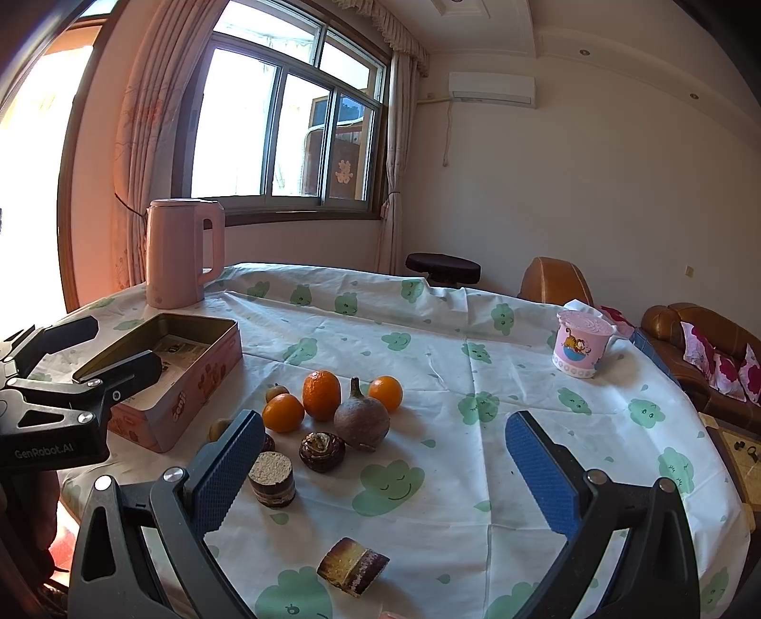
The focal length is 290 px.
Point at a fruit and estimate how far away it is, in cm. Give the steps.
Pixel: (328, 405)
Edge pixels: (321, 370), (321, 421)
Size in the image = 421 - 370 = 51 px
True size ≈ 4.8 cm
Depth = focal length × true size / size in the image = 290 × 4.8 / 51 = 27.3 cm
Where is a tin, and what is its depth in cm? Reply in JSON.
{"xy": [190, 381], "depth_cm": 23.5}
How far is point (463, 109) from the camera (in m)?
2.041
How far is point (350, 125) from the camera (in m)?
1.911
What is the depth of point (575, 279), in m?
1.229
